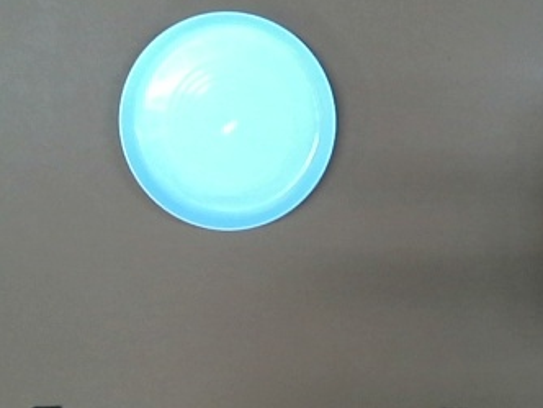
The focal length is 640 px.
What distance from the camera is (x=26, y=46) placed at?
55.7 cm

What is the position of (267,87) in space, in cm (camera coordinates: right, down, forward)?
(-0.3, -10.1, 55.3)

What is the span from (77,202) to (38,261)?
6.6cm

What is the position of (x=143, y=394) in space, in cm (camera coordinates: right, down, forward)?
(-12.0, 17.8, 59.8)

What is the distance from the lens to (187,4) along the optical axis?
1.806ft

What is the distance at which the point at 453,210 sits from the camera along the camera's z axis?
1.876ft

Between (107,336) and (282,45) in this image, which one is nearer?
(282,45)

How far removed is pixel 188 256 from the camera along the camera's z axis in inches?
22.82

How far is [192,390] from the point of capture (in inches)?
23.51

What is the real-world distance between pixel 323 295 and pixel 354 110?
0.559 ft

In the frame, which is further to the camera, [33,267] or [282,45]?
[33,267]

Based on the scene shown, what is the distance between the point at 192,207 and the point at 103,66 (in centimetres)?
14.5

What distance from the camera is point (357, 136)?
0.56 m

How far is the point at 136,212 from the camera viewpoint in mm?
575

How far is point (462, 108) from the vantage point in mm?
560

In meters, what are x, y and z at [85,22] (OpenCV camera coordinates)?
(-0.161, -0.157, 0.553)

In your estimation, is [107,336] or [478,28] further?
[107,336]

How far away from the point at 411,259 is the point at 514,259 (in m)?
0.10

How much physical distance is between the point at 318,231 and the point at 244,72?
0.509 feet

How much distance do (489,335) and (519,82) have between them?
0.23 metres

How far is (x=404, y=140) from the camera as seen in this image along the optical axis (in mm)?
564
